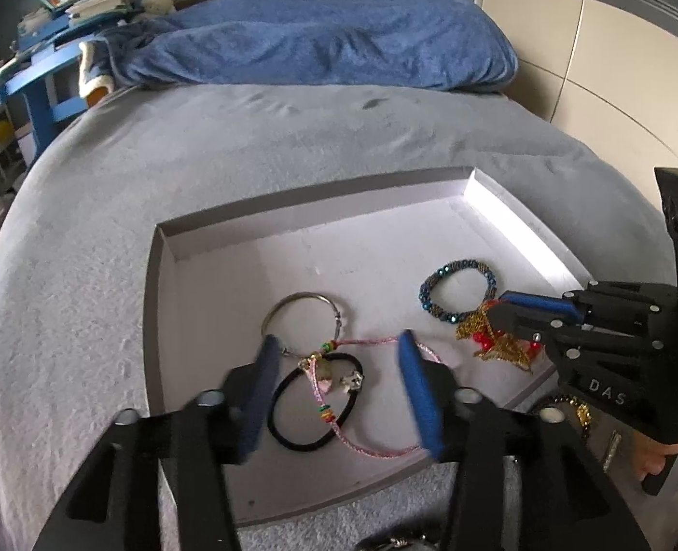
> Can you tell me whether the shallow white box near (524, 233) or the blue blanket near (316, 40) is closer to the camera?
The shallow white box
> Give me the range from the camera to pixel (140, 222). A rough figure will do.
~230 mm
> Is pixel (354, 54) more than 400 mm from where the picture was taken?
Yes
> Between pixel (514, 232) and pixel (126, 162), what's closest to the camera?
Pixel (514, 232)
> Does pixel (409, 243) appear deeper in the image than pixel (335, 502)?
Yes
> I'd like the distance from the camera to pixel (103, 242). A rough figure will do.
~208 mm
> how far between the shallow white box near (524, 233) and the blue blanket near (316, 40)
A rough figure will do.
~761 mm
